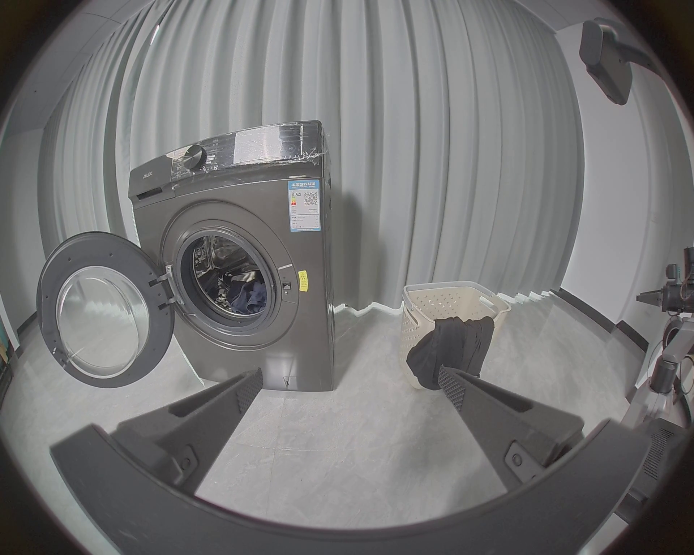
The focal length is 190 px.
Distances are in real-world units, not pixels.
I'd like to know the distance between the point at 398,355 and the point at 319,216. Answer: 739 millimeters
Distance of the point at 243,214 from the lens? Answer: 385 millimeters
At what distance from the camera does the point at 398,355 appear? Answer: 835 millimeters
